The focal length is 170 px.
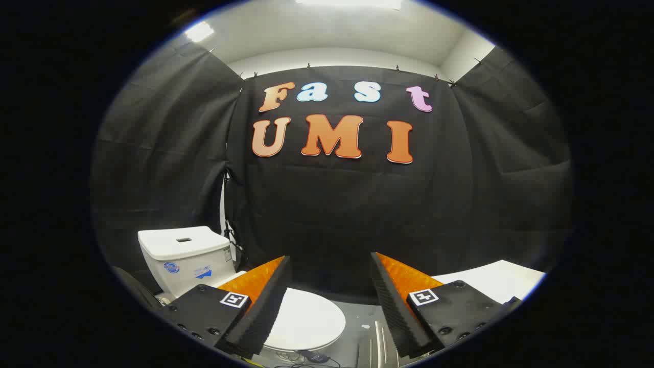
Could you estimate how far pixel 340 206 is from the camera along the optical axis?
3.473ft

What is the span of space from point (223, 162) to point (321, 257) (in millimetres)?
1195

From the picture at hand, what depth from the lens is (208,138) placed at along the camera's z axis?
39.88 inches

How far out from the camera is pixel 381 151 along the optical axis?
1.003 metres

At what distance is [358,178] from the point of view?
1.033m

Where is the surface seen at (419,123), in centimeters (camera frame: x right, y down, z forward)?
(61.1, -53.2, 95.9)

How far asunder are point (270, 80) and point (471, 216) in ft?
7.130

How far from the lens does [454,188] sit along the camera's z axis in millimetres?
910

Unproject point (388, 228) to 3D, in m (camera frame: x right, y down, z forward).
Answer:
(0.367, 0.273, 1.003)

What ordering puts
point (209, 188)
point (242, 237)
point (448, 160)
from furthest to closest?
point (242, 237)
point (209, 188)
point (448, 160)

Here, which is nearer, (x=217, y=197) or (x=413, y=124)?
(x=413, y=124)

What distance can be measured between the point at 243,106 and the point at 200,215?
1.163 metres

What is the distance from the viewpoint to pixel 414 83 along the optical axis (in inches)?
37.84

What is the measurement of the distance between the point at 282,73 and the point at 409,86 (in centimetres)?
116.4

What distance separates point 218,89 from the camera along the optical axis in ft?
3.152

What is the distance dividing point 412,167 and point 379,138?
298 millimetres

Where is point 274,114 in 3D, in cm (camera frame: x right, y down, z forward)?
(-45.7, -70.7, 116.1)

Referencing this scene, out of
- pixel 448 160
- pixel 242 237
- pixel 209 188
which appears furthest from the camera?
pixel 242 237

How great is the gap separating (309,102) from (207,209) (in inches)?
48.77

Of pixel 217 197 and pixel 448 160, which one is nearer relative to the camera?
pixel 448 160

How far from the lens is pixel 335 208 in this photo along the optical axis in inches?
41.94

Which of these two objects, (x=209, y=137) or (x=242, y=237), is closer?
(x=209, y=137)

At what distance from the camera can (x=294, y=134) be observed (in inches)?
43.69
